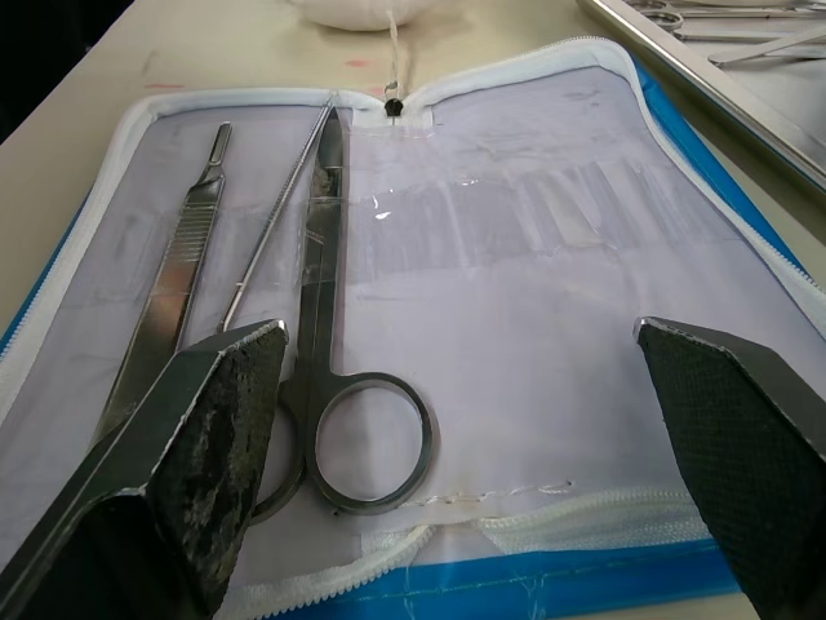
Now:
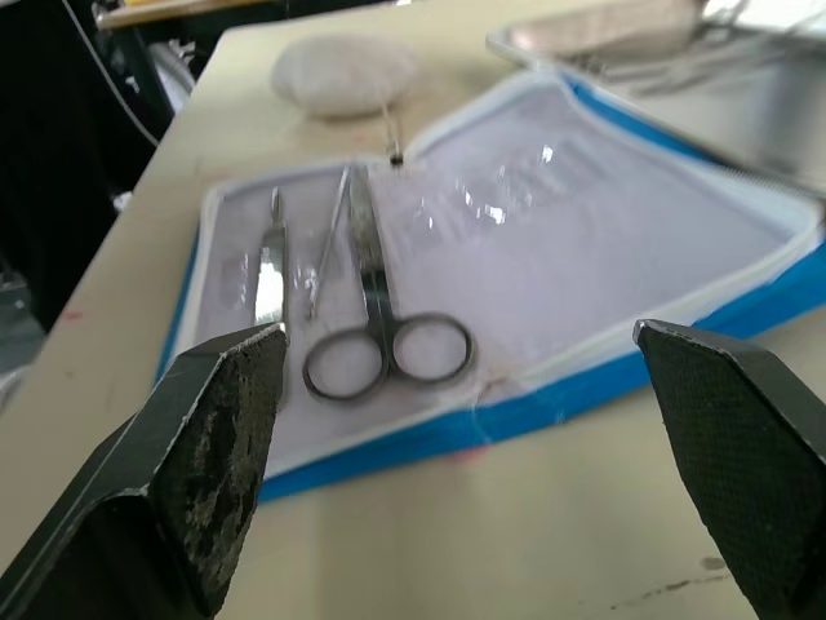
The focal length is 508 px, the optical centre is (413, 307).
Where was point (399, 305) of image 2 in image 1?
[343, 349]
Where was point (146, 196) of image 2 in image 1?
[70, 93]
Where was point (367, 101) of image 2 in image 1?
[375, 12]
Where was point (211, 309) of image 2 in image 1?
[87, 296]
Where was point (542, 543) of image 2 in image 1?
out of view
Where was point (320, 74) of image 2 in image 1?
out of view
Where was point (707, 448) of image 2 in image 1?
on the gripper
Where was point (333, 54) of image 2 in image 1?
out of view
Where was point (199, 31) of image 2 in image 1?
out of view
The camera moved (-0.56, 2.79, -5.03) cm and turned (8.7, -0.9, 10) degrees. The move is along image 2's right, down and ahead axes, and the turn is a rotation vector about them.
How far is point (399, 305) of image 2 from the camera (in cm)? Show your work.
Same point in image 1: (343, 349)
Lens distortion: small
Without the rotation = (343, 349) rotated by (-8.7, 0.9, -10) degrees = (365, 439)
Parallax in y = 439 − 305 = 134 px
Pixels from centre = 439 − 307 = 132 px
Depth = (focal length × move down − pixels from centre × move ahead) ÷ parallax = (508 × 2.79 − 132 × (-5.03)) ÷ 134 = (1417.32 − (-663.96)) ÷ 134 = 2081.28 ÷ 134 = 15.5 cm
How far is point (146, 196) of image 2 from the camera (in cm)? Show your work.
Same point in image 1: (70, 93)
Lens distortion: small
Without the rotation = (70, 93) rotated by (-8.7, 0.9, -10) degrees = (72, 238)
Parallax in x = 72 − 146 = -74 px
Pixels from centre = 72 − 413 = -341 px
Depth = (focal length × move right − pixels from centre × move ahead) ÷ parallax = (508 × (-0.56) − (-341) × (-5.03)) ÷ (-74) = (-284.48 − 1715.23) ÷ (-74) = -1999.71 ÷ (-74) = 27.0 cm
